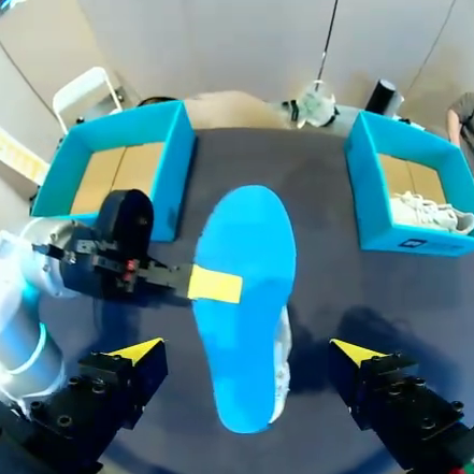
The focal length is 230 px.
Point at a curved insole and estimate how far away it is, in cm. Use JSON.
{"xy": [247, 238], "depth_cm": 20.0}
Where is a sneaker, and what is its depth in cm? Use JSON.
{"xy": [283, 338], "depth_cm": 31.5}
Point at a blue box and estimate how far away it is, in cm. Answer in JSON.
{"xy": [376, 133], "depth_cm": 44.7}
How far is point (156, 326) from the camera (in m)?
0.433
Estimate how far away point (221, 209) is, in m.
0.209
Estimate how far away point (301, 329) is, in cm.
42.8
